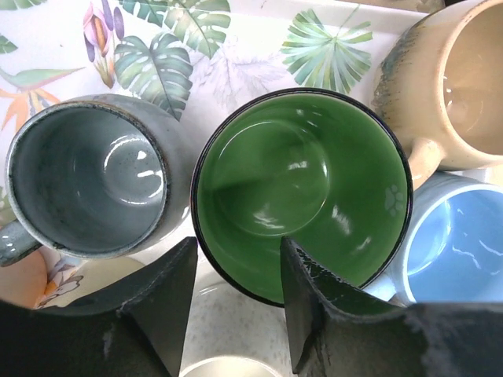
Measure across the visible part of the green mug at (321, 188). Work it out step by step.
Real span ≈ 10.0 cm
Endpoints: (192, 218), (408, 169)
Span in the image = √((408 - 192)² + (218 - 169)²) = 221 px
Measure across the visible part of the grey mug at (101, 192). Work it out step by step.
Real span ≈ 8.1 cm
Endpoints: (92, 96), (108, 257)
Span in the image = √((108 - 92)² + (257 - 96)²) = 162 px
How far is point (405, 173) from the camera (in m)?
0.140
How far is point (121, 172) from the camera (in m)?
0.228
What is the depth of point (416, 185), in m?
0.179
